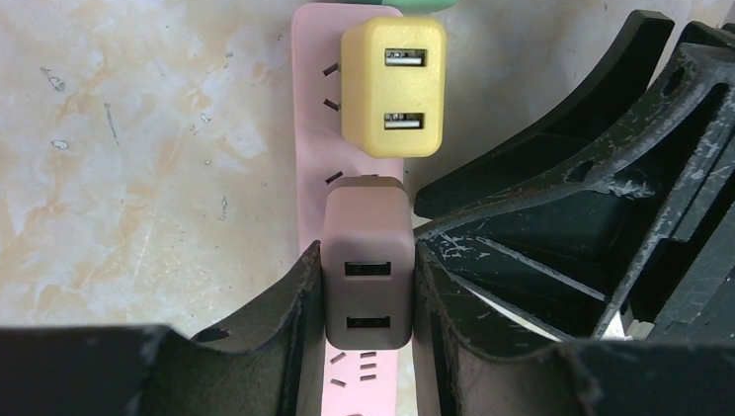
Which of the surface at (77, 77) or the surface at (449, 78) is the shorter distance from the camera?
The surface at (77, 77).

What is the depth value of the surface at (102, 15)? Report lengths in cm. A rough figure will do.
About 16 cm.

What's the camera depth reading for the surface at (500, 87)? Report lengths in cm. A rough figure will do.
About 20 cm.

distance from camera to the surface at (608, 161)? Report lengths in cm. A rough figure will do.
About 12 cm.

